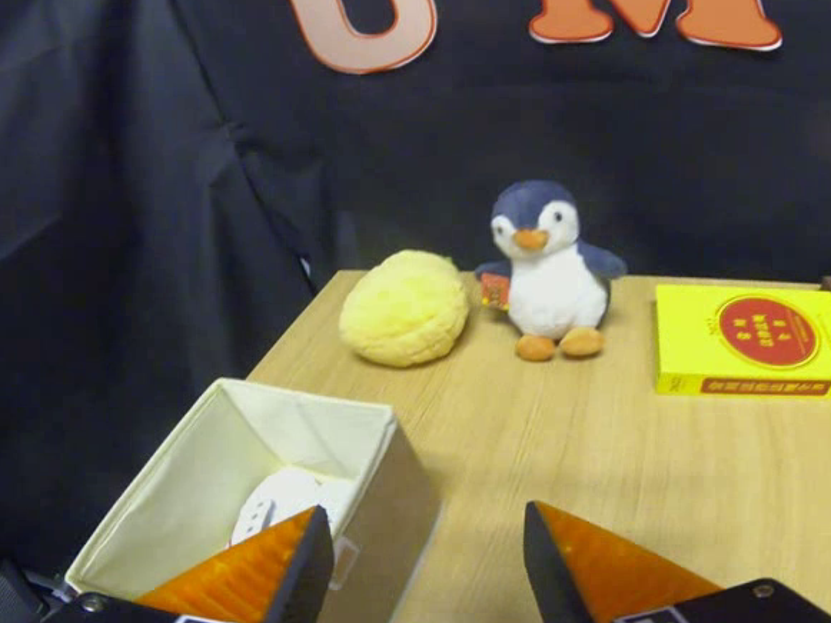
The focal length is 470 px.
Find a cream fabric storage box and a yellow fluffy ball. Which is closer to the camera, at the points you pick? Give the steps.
Cream fabric storage box: pixel (362, 506), depth ~ 27.1 cm
Yellow fluffy ball: pixel (406, 307), depth ~ 54.8 cm
Depths: 27.1 < 54.8
Closer to the camera: cream fabric storage box
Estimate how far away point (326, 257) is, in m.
1.08
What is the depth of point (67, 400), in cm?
72.1
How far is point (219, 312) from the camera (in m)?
0.97
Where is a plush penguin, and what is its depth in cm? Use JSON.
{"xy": [548, 273], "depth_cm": 52.3}
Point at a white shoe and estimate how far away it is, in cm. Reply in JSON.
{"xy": [281, 497], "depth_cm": 41.2}
